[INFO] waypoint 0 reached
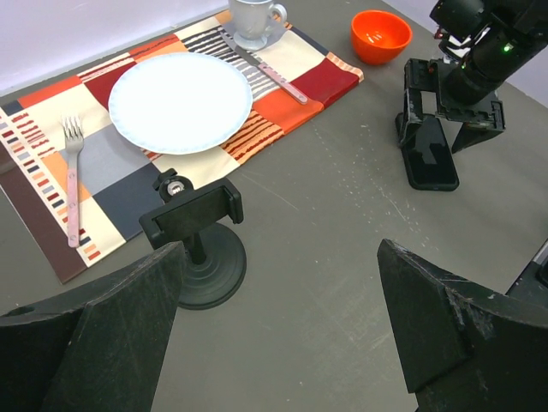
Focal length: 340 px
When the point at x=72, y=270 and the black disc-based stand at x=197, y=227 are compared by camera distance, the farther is the point at x=72, y=270.
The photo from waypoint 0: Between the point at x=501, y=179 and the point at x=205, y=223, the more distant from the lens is the point at x=501, y=179.
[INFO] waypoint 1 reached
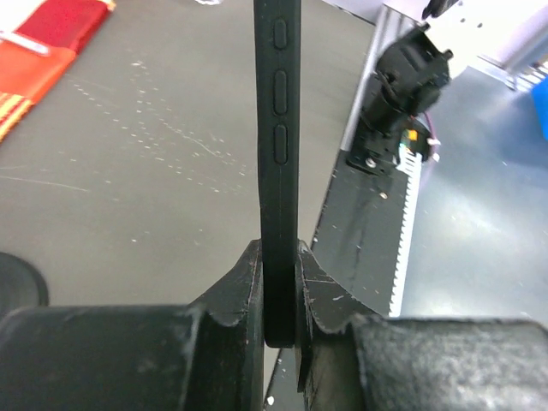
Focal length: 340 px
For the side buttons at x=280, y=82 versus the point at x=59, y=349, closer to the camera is the point at x=59, y=349.
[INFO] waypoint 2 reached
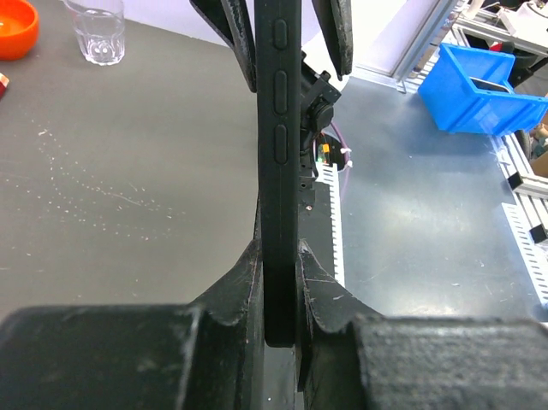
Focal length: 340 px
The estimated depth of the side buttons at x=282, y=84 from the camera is 88 mm.
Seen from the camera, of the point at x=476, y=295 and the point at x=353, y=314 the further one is the point at x=476, y=295.
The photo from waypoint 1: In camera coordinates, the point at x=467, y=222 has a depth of 496 mm.
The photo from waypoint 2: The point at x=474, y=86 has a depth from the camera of 638 mm.
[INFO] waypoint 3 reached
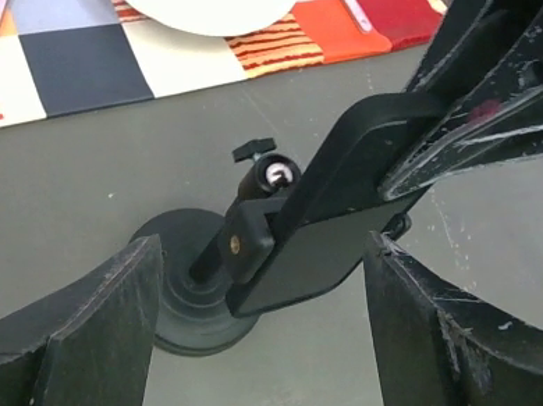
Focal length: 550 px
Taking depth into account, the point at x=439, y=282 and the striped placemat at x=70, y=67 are 425 mm apart.
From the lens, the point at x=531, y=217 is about 565 mm away.
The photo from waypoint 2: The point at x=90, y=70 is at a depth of 546 mm.
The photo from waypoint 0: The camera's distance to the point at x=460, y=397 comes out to 81 mm.
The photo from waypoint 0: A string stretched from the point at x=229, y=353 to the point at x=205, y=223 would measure 184 mm.
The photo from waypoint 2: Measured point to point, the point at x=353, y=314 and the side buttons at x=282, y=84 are 60 mm apart.
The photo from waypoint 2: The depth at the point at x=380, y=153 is 625 mm.
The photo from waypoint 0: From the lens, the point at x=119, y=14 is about 578 mm away.
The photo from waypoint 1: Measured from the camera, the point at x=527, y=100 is 669 mm away.
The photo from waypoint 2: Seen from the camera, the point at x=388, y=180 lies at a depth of 590 mm.
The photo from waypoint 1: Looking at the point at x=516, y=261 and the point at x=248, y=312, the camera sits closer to the point at x=248, y=312.
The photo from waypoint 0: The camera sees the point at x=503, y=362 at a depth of 65 mm.
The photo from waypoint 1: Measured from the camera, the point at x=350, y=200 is 458 mm away.
